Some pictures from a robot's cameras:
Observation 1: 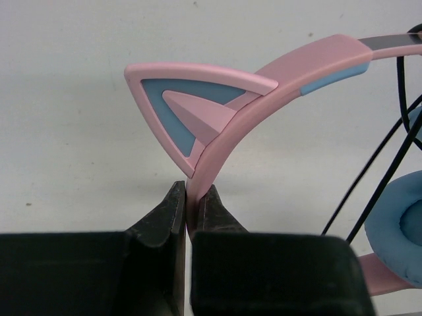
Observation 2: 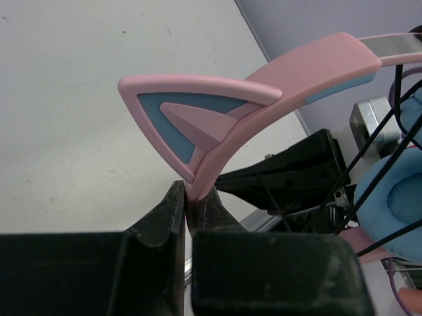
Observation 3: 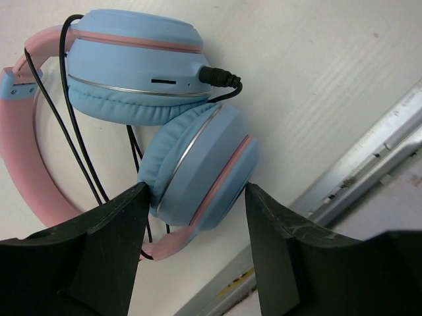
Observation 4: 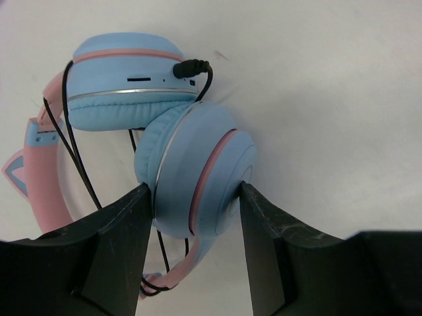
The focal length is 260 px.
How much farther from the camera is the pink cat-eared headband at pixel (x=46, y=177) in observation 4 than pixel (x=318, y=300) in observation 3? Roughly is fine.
0.18 metres
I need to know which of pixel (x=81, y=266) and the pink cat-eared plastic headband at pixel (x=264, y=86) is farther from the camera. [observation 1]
The pink cat-eared plastic headband at pixel (x=264, y=86)
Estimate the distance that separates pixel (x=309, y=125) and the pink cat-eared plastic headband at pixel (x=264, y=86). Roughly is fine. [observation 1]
~0.38 metres
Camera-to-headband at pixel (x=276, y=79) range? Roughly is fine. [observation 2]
~0.09 metres
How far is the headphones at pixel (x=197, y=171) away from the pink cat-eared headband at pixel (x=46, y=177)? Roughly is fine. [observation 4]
~0.18 metres
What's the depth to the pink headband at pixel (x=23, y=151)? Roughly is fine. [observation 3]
~0.23 metres
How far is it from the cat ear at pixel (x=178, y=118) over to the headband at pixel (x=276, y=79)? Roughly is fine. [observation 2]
~0.04 metres
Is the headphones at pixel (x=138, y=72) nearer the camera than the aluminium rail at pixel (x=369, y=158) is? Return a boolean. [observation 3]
True
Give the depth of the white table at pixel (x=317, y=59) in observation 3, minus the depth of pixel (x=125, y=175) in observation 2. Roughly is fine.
-0.30 metres
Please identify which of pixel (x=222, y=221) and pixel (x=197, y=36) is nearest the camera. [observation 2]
Pixel (x=222, y=221)
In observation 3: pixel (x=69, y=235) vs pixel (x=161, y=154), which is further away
Pixel (x=161, y=154)
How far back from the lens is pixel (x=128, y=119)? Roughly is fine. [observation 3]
~0.13 metres
